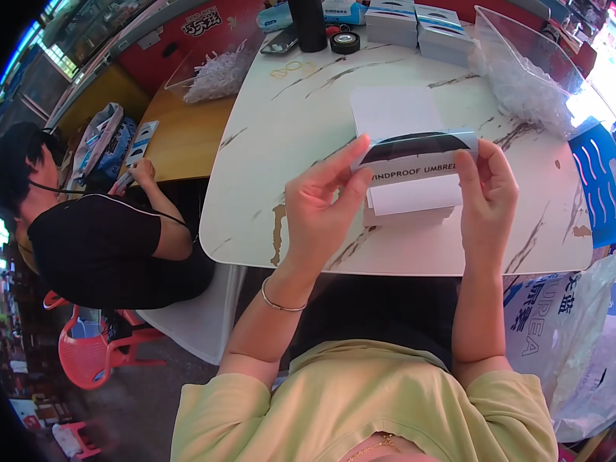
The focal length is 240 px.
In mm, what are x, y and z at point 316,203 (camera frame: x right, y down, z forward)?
(7, -23, 200)

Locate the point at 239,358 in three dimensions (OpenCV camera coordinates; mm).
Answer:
(-94, 167, 271)

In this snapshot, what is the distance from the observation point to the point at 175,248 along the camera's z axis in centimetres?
52.3

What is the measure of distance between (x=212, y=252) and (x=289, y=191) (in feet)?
0.75

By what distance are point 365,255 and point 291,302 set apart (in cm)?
12.6

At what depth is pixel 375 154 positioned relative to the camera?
0.627 feet

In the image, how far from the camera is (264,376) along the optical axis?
27.6 centimetres

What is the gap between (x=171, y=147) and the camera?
2.387ft

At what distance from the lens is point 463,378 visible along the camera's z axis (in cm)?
21.8

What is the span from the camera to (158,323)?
0.74 m

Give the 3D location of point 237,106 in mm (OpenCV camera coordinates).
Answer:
(-155, -261, 437)

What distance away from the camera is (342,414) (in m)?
0.18

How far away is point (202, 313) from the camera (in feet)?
2.25

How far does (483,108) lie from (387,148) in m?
0.36

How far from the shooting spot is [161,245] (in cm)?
47.1
